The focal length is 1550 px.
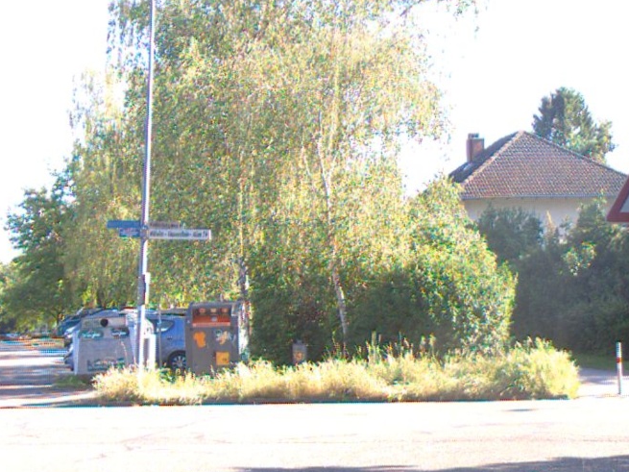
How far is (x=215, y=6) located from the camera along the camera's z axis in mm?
40377

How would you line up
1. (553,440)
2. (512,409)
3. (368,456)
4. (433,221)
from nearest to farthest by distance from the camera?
1. (368,456)
2. (553,440)
3. (512,409)
4. (433,221)

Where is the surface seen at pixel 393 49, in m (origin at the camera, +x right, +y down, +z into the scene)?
(1.75, -3.96, 35.00)

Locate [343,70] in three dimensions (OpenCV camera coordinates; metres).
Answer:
(0.67, -3.62, 36.15)

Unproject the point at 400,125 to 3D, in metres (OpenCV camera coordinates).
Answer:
(2.30, -2.81, 41.56)

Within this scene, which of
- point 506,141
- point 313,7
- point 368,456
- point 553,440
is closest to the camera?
point 368,456

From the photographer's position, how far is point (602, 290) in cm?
4549

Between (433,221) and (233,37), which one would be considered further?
(233,37)

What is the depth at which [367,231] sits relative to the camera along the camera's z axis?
113 ft

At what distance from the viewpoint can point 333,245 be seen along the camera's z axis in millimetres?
34800

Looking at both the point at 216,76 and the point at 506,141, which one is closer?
the point at 216,76

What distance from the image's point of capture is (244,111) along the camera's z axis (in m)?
34.7

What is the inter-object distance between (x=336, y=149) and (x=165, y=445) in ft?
57.0

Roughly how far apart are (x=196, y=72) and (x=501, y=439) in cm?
2213

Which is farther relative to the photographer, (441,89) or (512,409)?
(441,89)

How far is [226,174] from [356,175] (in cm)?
674

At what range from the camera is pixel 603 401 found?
25.7m

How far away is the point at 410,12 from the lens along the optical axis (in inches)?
1686

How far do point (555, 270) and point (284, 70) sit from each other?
15581mm

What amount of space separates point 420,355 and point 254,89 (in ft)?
22.5

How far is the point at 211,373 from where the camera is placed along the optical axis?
34321mm

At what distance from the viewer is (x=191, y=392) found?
3072 centimetres

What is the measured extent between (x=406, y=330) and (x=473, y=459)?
60.3 feet
